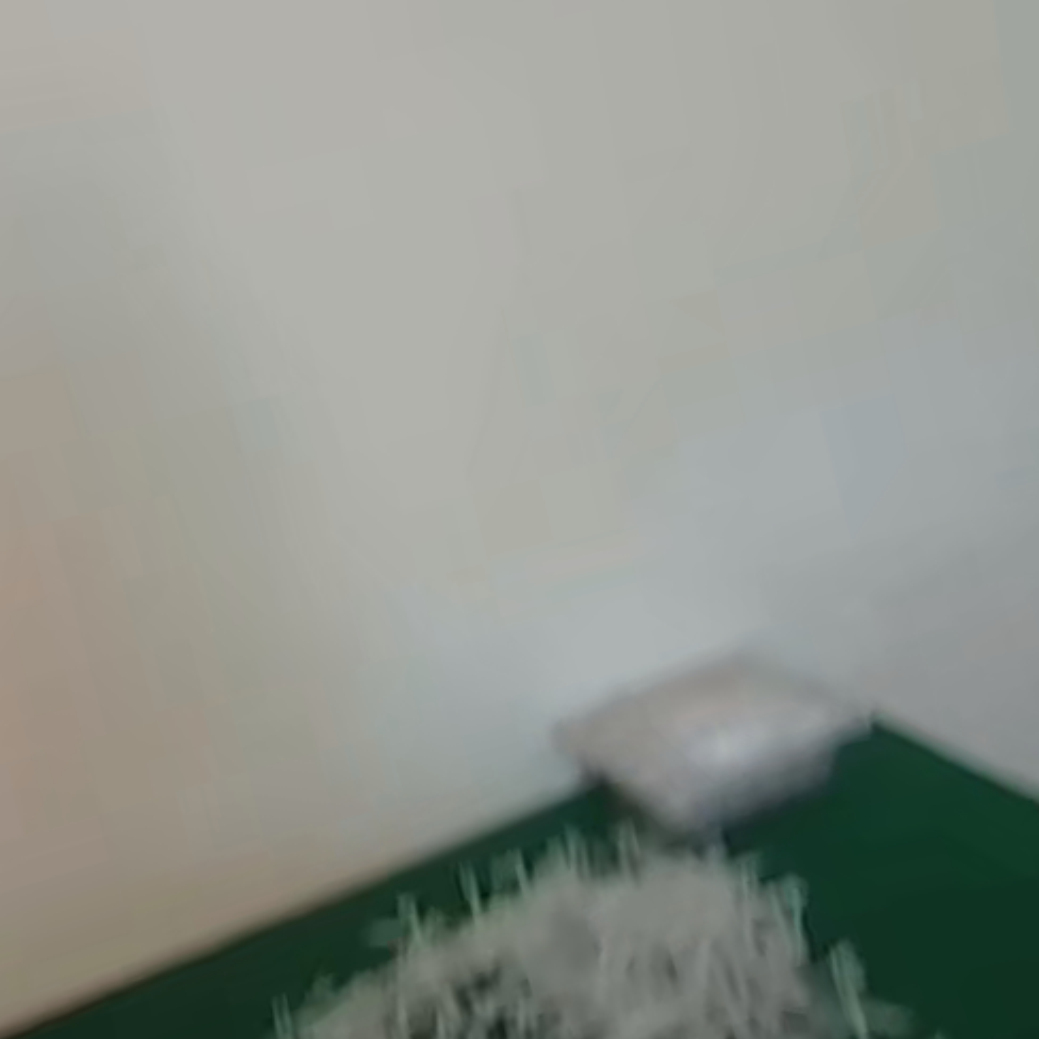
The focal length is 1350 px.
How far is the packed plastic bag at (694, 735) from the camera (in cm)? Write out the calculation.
Edges: (555, 733), (870, 719)
True span ≈ 22.0 cm
Span in pixels = √((870 - 555)² + (733 - 719)²) = 315 px
Distance from the camera = focal length × true span / span in pixels = 1350 × 22.0 / 315 = 94.3 cm
